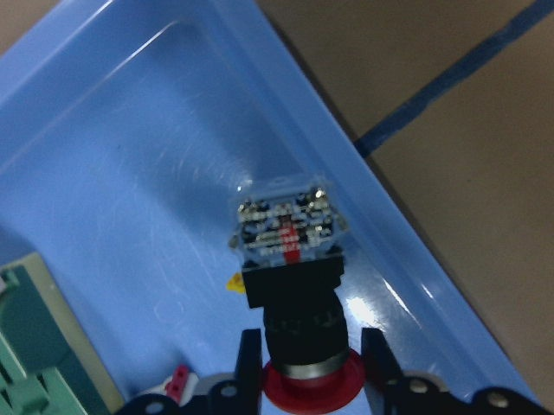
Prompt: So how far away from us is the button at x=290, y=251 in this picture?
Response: The camera is 4.7 inches from the button at x=290, y=251.

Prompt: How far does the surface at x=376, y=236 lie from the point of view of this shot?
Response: Approximately 7.6 inches.

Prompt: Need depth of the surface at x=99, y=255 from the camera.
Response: 8.6 inches or so.

